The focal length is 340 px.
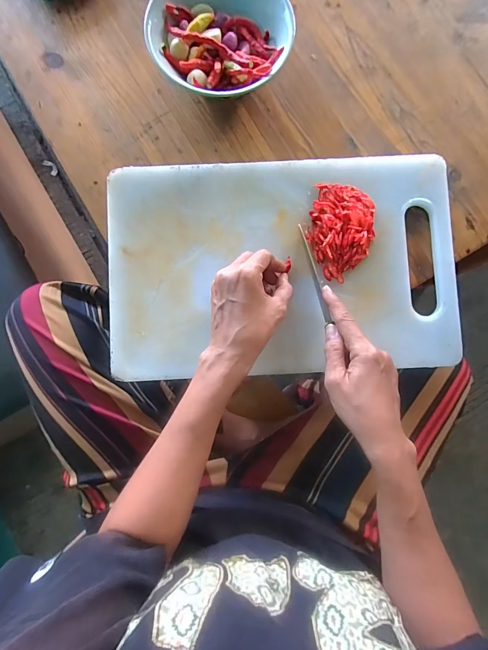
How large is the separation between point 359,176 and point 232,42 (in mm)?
207

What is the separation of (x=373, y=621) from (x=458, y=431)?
0.963 meters

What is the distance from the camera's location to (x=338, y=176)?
1.318ft

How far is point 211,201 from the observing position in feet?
1.319

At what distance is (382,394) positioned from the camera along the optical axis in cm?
31.3

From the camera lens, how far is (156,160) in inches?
16.23

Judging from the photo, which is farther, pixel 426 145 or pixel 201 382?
pixel 426 145

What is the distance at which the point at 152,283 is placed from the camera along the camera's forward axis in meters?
0.388

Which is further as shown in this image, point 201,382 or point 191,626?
point 201,382

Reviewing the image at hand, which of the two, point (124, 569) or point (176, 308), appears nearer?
point (124, 569)

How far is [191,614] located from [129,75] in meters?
0.531

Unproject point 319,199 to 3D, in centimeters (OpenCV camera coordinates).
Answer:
(8.7, -14.4, 39.6)

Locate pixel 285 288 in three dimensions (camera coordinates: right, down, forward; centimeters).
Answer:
(4.4, -3.9, 36.5)

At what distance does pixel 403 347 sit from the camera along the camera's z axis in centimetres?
39.3

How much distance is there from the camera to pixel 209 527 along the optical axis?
35.7 cm

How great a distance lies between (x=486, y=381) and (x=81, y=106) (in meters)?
1.161

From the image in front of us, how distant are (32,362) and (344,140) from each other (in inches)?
18.37

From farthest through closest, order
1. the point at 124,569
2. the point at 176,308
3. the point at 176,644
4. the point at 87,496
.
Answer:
the point at 87,496
the point at 176,308
the point at 124,569
the point at 176,644

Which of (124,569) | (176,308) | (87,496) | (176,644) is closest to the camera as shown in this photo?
(176,644)

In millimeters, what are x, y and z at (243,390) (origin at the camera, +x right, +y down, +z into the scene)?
(-1, 160, 834)

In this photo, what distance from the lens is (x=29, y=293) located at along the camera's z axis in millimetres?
451

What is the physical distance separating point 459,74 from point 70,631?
2.119ft

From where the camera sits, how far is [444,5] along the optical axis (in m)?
0.422
